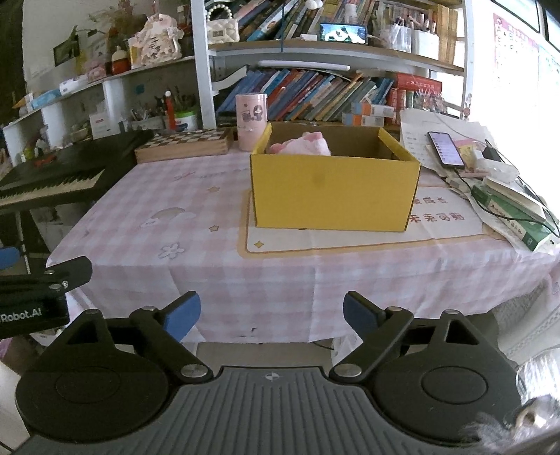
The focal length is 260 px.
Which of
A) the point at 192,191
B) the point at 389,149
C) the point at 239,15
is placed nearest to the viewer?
the point at 389,149

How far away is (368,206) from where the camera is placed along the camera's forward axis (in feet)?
1.190

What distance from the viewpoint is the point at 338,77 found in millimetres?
772

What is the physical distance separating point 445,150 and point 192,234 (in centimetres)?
67.0

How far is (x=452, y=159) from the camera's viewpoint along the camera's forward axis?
1.823 feet

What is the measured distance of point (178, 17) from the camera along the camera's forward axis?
2.169ft

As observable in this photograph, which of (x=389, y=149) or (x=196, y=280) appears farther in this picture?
(x=389, y=149)

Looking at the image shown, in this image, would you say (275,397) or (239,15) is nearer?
(275,397)

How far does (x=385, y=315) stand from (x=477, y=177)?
0.675m

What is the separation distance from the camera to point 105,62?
699mm

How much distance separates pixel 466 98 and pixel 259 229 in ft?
3.046

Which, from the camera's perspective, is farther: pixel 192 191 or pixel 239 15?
pixel 239 15

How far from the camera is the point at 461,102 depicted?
0.694 m

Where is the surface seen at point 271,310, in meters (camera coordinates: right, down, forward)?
(0.003, 0.117, 0.386)

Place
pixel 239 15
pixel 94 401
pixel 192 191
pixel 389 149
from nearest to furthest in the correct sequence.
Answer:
pixel 94 401
pixel 389 149
pixel 192 191
pixel 239 15

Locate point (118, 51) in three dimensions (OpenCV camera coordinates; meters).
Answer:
(-0.549, -0.660, 0.664)

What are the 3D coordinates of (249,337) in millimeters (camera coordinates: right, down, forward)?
(-35, 186, 440)

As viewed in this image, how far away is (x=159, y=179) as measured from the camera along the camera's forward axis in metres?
0.593

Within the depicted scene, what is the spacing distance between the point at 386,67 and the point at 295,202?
2.827 feet

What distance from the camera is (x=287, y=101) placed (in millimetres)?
831

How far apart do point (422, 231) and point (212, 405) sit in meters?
0.433

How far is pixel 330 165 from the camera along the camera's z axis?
333 millimetres

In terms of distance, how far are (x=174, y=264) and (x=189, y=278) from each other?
0.030 meters
